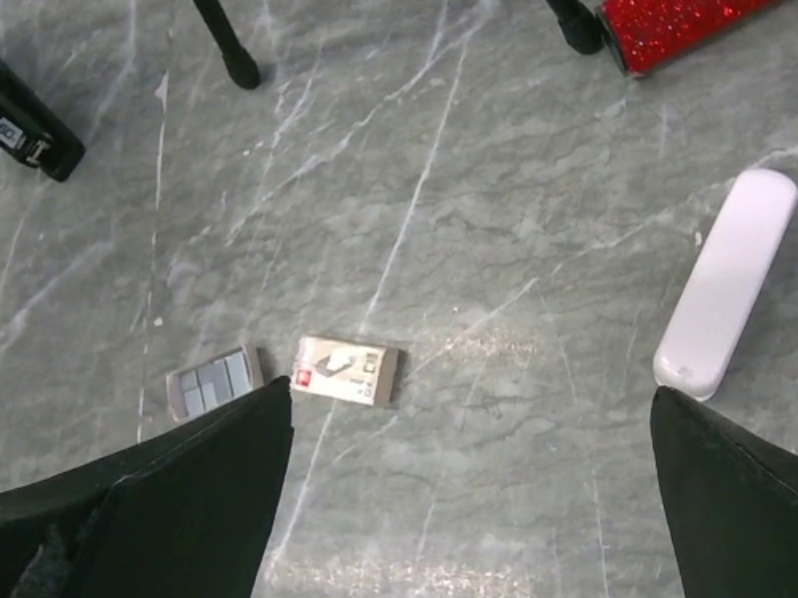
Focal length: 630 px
### Could you tell me how long the tan-and-white box located at column 339, row 370 is in the real world?
0.056 m

### How much is the width of the tan-and-white box located at column 339, row 370?
0.031 m

### Need depth of the tan-and-white box located at column 339, row 370 from the camera.
0.338 m

